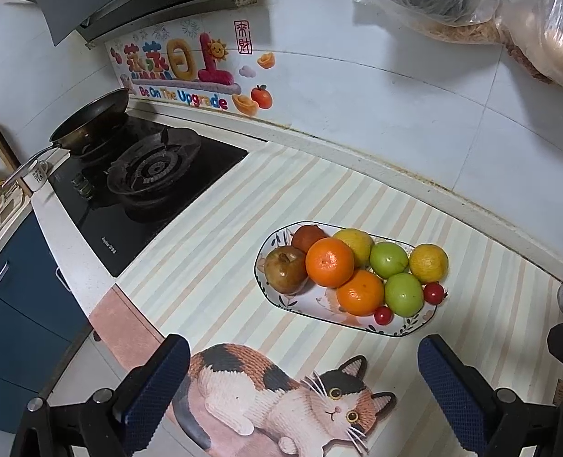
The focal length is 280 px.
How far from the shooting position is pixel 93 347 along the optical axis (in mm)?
1138

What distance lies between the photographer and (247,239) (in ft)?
1.583

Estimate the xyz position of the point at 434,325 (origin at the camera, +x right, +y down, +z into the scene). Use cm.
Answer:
(22.4, 13.9, 34.9)

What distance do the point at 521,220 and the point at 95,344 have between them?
1.742m

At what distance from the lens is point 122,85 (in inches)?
36.75

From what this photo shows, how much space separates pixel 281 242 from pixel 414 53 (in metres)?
0.368

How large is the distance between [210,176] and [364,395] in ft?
1.686

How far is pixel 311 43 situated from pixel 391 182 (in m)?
0.310

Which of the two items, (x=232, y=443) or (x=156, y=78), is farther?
(x=156, y=78)

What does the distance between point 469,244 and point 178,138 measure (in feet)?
2.283

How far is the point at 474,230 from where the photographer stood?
17.47 inches

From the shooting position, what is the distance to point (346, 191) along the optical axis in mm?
531

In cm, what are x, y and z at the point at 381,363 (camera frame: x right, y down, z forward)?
(13.3, 18.0, 32.8)

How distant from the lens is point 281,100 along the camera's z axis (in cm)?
56.4

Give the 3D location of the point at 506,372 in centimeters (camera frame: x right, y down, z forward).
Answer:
(33.7, 21.1, 27.7)

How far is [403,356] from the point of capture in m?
0.329

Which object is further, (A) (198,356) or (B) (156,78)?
(B) (156,78)

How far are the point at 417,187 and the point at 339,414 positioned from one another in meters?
0.418

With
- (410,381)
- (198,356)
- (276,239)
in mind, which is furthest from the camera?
(276,239)

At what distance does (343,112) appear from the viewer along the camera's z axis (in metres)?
0.493

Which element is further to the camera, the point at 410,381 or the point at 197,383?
the point at 197,383

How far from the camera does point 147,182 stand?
577 mm

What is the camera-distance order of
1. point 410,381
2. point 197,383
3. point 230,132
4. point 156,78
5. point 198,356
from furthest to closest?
point 156,78 > point 230,132 > point 198,356 > point 197,383 > point 410,381
